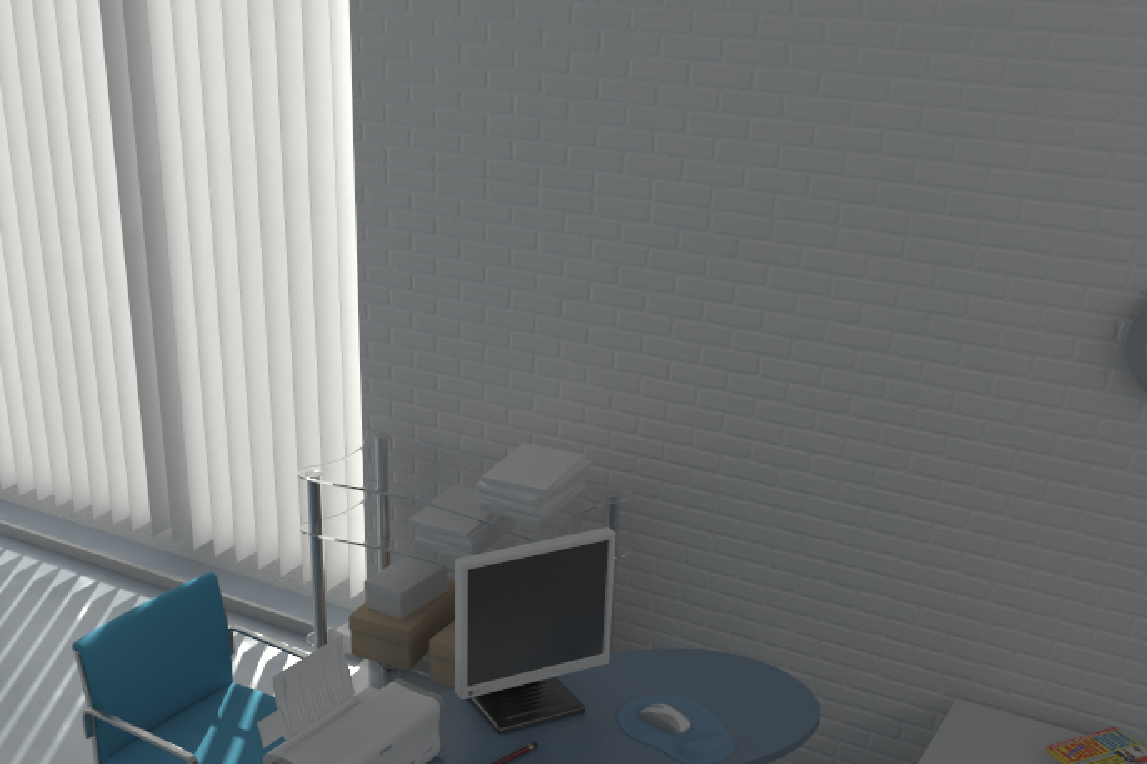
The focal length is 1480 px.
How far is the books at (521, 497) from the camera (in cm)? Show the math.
Opposite edges: (476, 488), (584, 485)
True size: about 29.8 cm
Apparent size = sqrt((584 - 476)^2 + (488 - 485)^2) = 108 px
Distance from the camera = focal length * true size / apparent size = 1480 * 29.8 / 108 = 408.4 cm
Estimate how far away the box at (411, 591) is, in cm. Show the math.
Opposite edges: (369, 607), (444, 566)
True size: about 25.6 cm
Apparent size = sqrt((444 - 369)^2 + (607 - 566)^2) = 85 px
Distance from the camera = focal length * true size / apparent size = 1480 * 25.6 / 85 = 445.7 cm
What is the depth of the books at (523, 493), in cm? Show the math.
Opposite edges: (476, 484), (559, 494)
True size: about 23.2 cm
Apparent size = sqrt((559 - 476)^2 + (494 - 484)^2) = 84 px
Distance from the camera = focal length * true size / apparent size = 1480 * 23.2 / 84 = 408.8 cm
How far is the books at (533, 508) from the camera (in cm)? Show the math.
Opposite edges: (476, 491), (585, 489)
True size: about 30.2 cm
Apparent size = sqrt((585 - 476)^2 + (491 - 489)^2) = 109 px
Distance from the camera = focal length * true size / apparent size = 1480 * 30.2 / 109 = 410.1 cm
